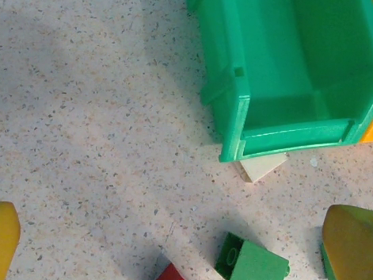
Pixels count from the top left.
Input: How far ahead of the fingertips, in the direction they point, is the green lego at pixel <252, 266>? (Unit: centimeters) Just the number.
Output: 7.7
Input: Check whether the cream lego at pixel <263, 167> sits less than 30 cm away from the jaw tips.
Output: Yep.
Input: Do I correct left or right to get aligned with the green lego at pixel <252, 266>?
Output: right
